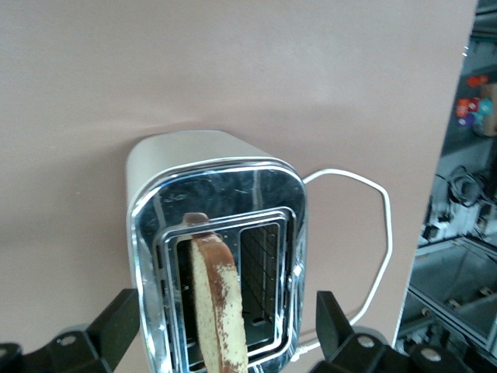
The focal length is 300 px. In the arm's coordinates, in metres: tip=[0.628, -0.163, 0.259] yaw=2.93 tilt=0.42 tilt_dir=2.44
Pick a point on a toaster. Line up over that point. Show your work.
Toaster: at (167, 167)
Spot straight below the gripper: (214, 267)
Offset right in the picture ≈ -0.016 m
Offset up in the picture ≈ 0.055 m
Picture right, in the arm's axes = (cos(yaw), sin(yaw)) = (cos(2.93), sin(2.93)) = (-0.978, 0.210)
Picture up, in the arm's axes = (-sin(yaw), cos(yaw)) = (-0.210, -0.978)
Move = offset right × picture right + offset up × picture up = -0.016 × (-0.978, 0.210) + 0.055 × (-0.210, -0.978) = (0.004, -0.057) m
Goal = tip + move = (0.628, -0.163) + (0.004, -0.057) = (0.632, -0.220) m
Length of the move = √(0.004² + (-0.057)²) = 0.057 m
Lined up to begin with (within 0.02 m)? 0.057 ≥ 0.02, so no
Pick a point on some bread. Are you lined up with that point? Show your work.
Bread: at (217, 303)
Spot straight below the gripper: (214, 267)
Offset right in the picture ≈ -0.004 m
Offset up in the picture ≈ -0.016 m
Picture right, in the arm's axes = (cos(yaw), sin(yaw)) = (cos(2.93), sin(2.93)) = (-0.978, 0.210)
Picture up, in the arm's axes = (-sin(yaw), cos(yaw)) = (-0.210, -0.978)
Move = offset right × picture right + offset up × picture up = -0.004 × (-0.978, 0.210) + (-0.016) × (-0.210, -0.978) = (0.007, 0.015) m
Goal = tip + move = (0.628, -0.163) + (0.007, 0.015) = (0.635, -0.148) m
Length of the move = √(0.007² + 0.015²) = 0.017 m
Lined up (within 0.02 m)? 0.017 < 0.02, so yes
